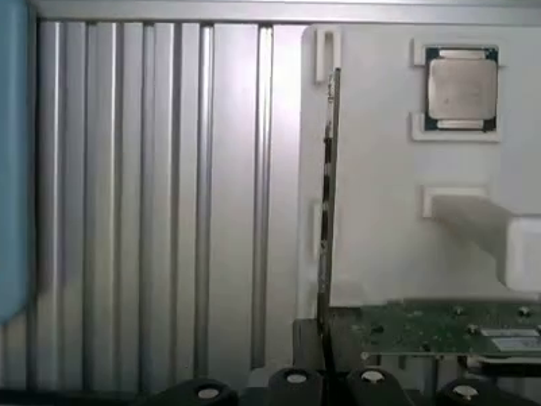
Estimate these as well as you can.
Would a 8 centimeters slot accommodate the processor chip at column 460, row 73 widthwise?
yes
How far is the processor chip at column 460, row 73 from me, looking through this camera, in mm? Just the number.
329
